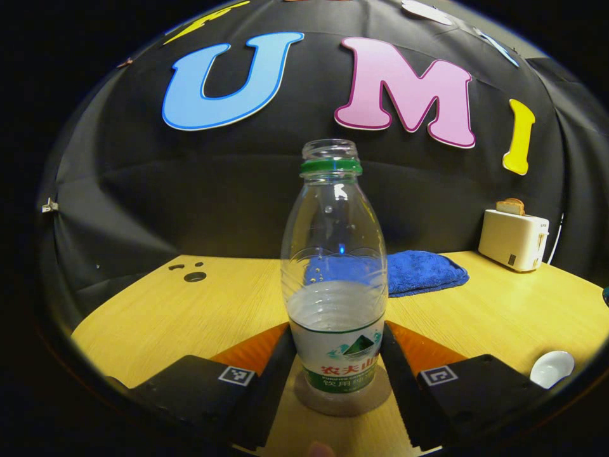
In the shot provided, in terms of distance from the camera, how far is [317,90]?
31.0 centimetres

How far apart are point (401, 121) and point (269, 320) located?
0.48m

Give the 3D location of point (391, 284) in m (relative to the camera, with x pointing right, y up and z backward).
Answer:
(0.149, -0.112, -0.326)

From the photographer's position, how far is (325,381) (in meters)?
0.11

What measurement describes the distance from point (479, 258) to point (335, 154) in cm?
62.7

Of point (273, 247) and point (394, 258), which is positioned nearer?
point (394, 258)

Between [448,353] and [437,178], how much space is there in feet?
1.49

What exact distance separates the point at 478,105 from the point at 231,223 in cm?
72.6

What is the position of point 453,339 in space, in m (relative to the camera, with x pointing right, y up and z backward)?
(0.194, -0.176, -0.185)

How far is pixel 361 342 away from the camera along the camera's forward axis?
9.3 centimetres

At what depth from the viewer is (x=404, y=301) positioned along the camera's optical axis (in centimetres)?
30.5

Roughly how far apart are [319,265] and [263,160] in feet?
1.12

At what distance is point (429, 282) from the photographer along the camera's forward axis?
0.32 meters

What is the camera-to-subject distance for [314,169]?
3.83 inches

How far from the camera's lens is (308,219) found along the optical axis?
99 millimetres

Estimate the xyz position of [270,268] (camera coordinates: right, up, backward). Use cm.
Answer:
(-8.0, -10.2, -46.2)

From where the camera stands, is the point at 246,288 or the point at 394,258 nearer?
the point at 246,288

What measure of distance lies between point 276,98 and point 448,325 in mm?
533

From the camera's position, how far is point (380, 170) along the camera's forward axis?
1.269ft

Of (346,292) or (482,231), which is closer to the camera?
(346,292)

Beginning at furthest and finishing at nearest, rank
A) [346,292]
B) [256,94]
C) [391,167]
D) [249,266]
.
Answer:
[249,266], [391,167], [256,94], [346,292]

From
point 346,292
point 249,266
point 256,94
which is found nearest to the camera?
point 346,292

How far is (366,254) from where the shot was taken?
94mm
